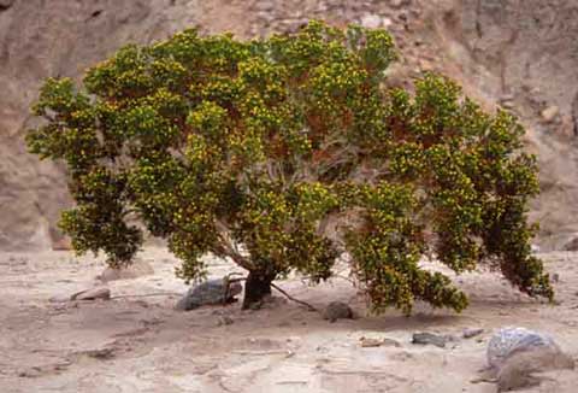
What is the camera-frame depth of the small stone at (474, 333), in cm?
1034.4
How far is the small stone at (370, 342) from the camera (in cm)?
1005.5
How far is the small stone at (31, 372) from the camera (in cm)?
981.2
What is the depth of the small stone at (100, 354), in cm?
1066.4
